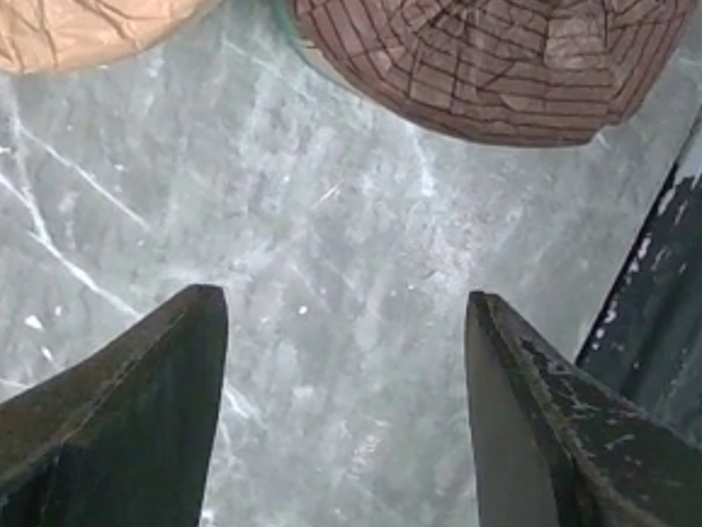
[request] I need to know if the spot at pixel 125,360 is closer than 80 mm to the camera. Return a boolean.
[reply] false
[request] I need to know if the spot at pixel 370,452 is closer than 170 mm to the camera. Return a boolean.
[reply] false
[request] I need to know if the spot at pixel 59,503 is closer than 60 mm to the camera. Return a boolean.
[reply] false
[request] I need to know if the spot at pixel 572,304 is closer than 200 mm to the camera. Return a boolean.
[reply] false
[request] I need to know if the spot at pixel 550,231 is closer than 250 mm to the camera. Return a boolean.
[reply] false
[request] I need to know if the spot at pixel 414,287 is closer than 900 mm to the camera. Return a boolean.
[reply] true
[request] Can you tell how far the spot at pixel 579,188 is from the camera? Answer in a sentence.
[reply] Its depth is about 388 mm.
